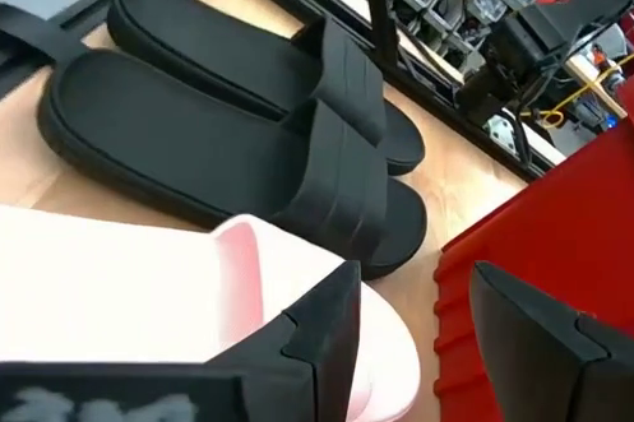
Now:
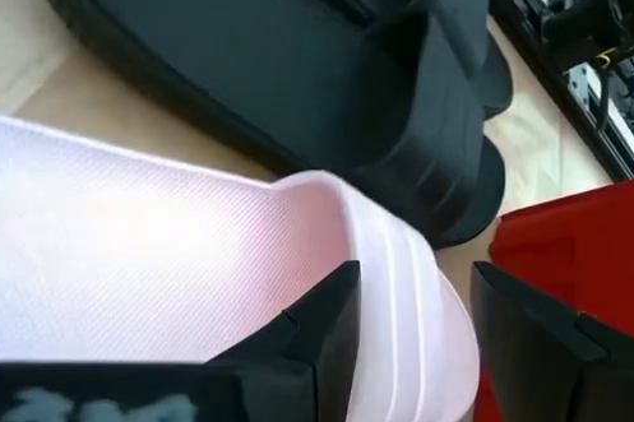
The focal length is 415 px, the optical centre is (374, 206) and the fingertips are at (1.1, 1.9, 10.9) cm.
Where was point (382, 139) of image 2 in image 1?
[293, 192]
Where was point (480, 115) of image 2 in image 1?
[381, 164]
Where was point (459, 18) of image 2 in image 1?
[351, 99]
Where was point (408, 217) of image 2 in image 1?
[330, 247]
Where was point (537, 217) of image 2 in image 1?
[466, 239]
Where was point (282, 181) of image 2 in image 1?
[217, 230]
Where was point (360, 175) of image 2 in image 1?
[277, 217]
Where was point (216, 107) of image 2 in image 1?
[165, 189]
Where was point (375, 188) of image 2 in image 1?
[293, 225]
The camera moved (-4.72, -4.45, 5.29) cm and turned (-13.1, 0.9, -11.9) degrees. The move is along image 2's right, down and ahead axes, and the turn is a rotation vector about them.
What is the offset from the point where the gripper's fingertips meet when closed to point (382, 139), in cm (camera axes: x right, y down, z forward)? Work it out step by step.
Match in image 1: (293, 192)
Lens distortion: small
Corrected for the turn = (293, 192) rotated by (13.1, -0.9, 11.9) degrees = (298, 77)
Shift in x = 298 − 382 = -84 px
Pixels from centre = 298 − 374 = -76 px
Depth = (focal length × move right − pixels from centre × move ahead) ÷ shift = (415 × (-4.72) − (-76) × 5.29) ÷ (-84) = (-1958.8 − (-402.04)) ÷ (-84) = -1556.76 ÷ (-84) = 18.5 cm
Right of the camera = (x − centre x) × depth ÷ focal length = (382 − 374) × 18.5 ÷ 415 = 0.4 cm
Down from the camera = (y − centre y) × depth ÷ focal length = (139 − 206) × 18.5 ÷ 415 = -3.0 cm
From the fingertips = (right, down, depth) − fingertips = (0.4, -3.0, 18.5) − (1.1, 1.9, 10.9) = (-0.7, -4.9, 7.6) cm
Between the fingers? no
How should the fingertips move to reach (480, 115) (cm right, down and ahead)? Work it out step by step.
Match in image 1: (381, 164)
Lens distortion: small
Corrected for the turn = (381, 164) rotated by (13.1, -0.9, 11.9) degrees = (394, 67)
Shift in x = 394 − 480 = -86 px
Pixels from centre = 394 − 374 = 20 px
Depth = (focal length × move right − pixels from centre × move ahead) ÷ shift = (415 × (-4.72) − 20 × 5.29) ÷ (-86) = (-1958.8 − 105.8) ÷ (-86) = -2064.6 ÷ (-86) = 24.0 cm
Right of the camera = (x − centre x) × depth ÷ focal length = (480 − 374) × 24.0 ÷ 415 = 6.1 cm
Down from the camera = (y − centre y) × depth ÷ focal length = (115 − 206) × 24.0 ÷ 415 = -5.3 cm
From the fingertips = (right, down, depth) − fingertips = (6.1, -5.3, 24.0) − (1.1, 1.9, 10.9) = (5.0, -7.2, 13.1) cm
Between the fingers? no
